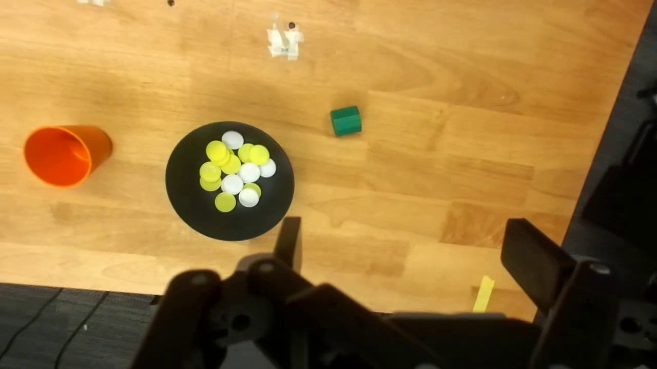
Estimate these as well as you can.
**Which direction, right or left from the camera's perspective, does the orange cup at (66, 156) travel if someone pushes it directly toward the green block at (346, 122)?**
right

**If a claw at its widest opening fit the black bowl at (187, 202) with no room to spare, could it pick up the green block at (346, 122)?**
yes

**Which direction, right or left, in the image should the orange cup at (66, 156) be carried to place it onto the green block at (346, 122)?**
right

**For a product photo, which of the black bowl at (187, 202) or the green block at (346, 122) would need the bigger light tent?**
the black bowl

